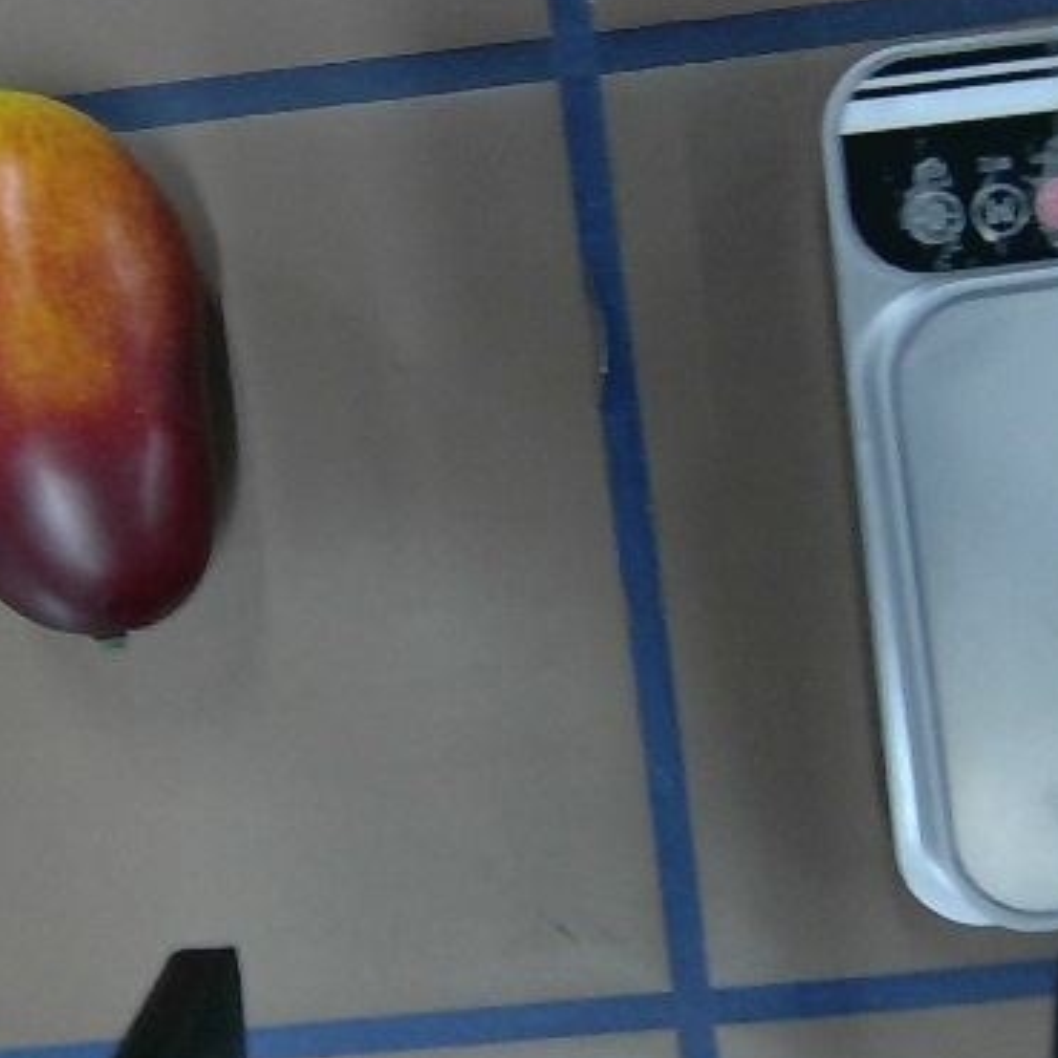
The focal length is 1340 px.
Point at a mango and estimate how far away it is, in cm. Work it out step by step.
Pixel: (58, 285)
Edge pixels: (50, 99), (80, 632)
Span in the image = sqrt((80 - 50)**2 + (632 - 99)**2) = 534 px
Actual span ~ 11.9 cm
Distance = focal length * actual span / span in the image = 1340 * 11.9 / 534 = 29.9 cm
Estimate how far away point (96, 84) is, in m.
0.329
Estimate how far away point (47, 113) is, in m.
0.295
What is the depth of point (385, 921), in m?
0.357
